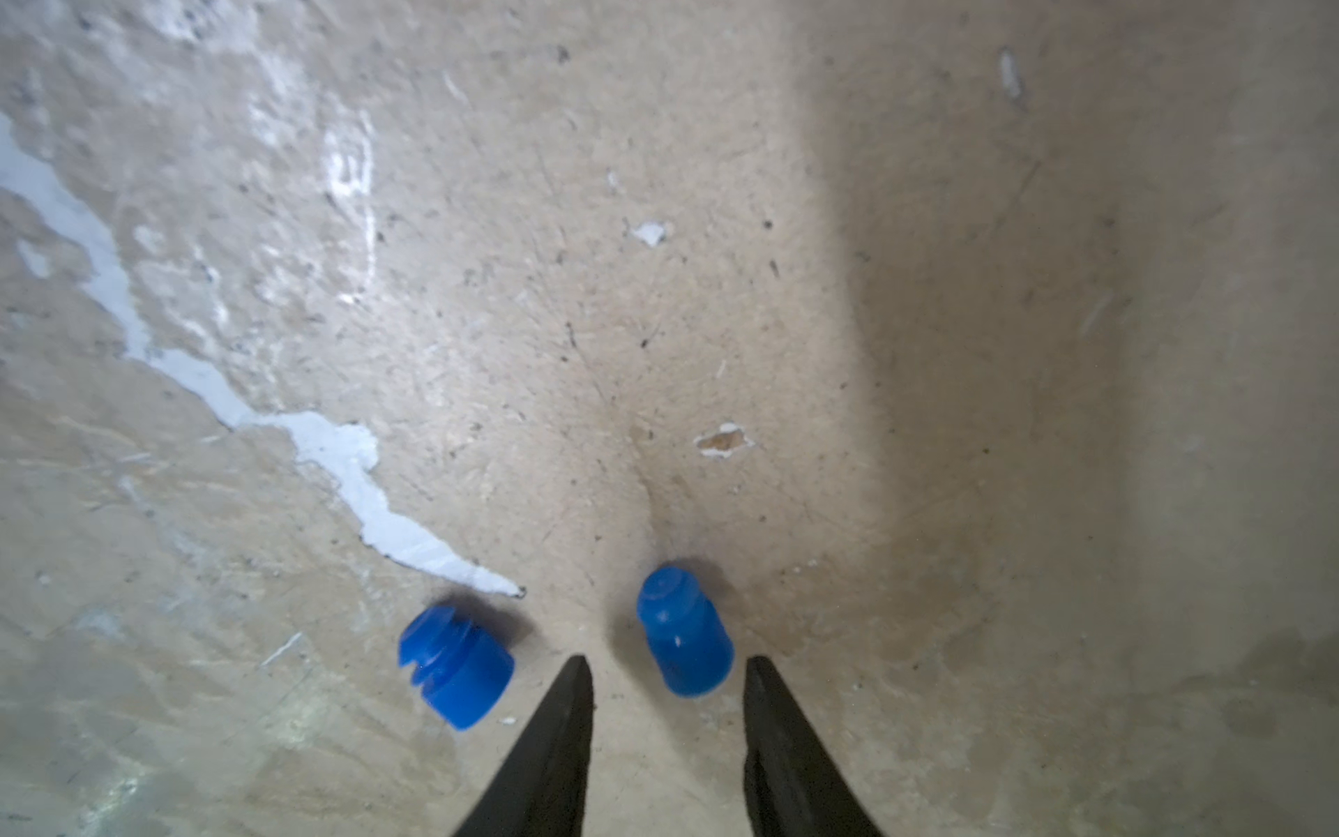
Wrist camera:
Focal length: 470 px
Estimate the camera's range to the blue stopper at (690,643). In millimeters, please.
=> 92mm.
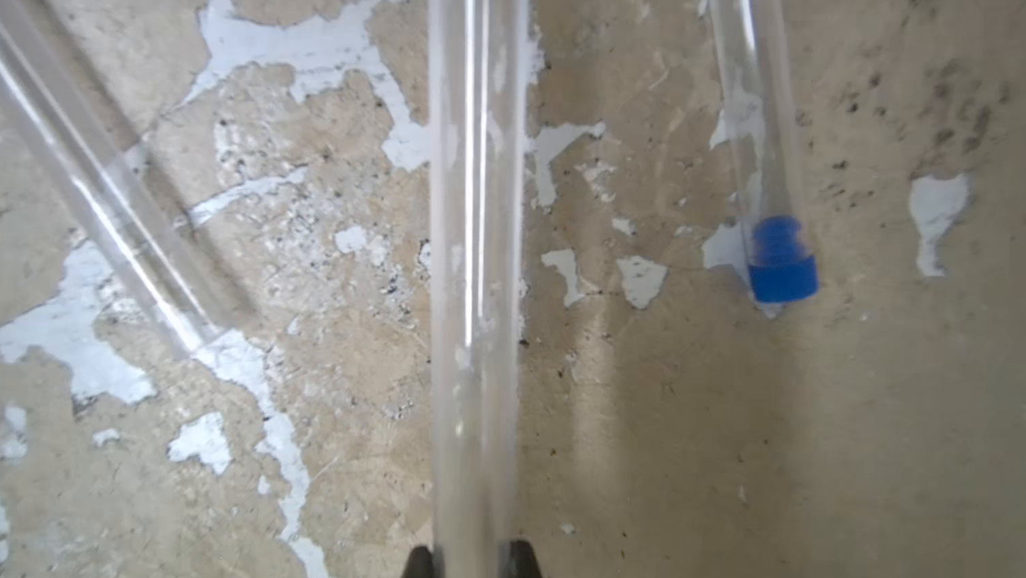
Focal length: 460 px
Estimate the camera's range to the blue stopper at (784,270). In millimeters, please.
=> 124mm.
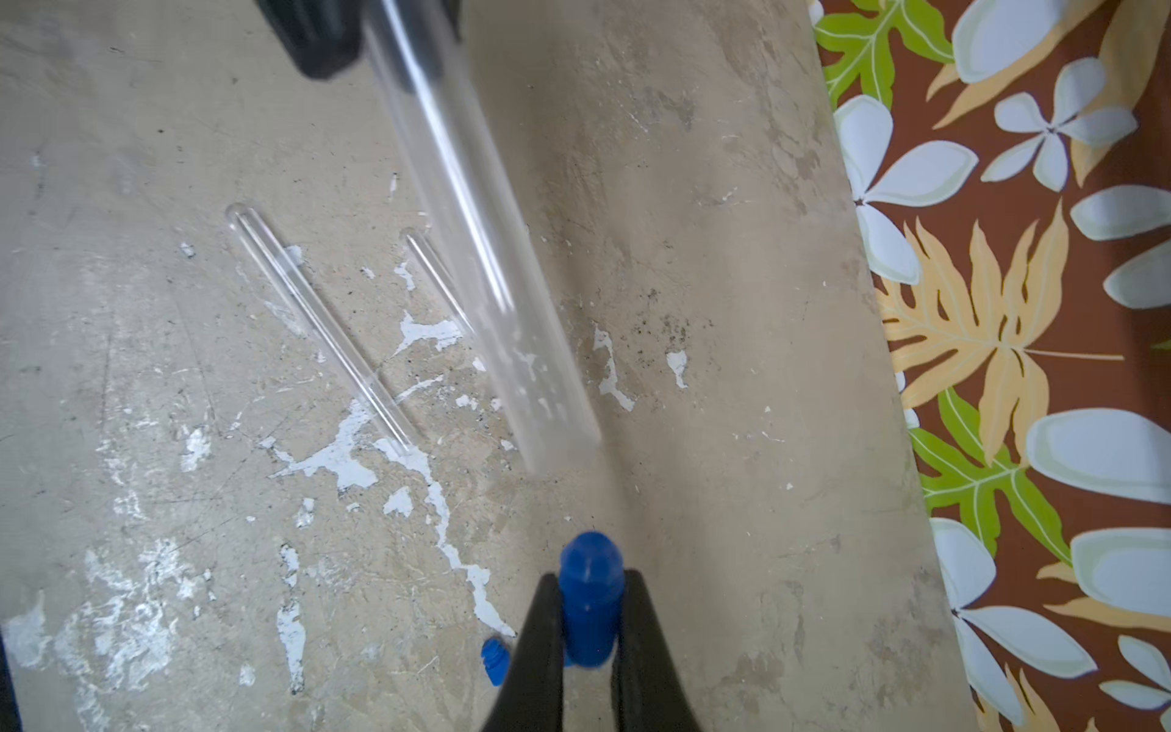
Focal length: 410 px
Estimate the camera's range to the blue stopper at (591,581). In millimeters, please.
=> 83mm.
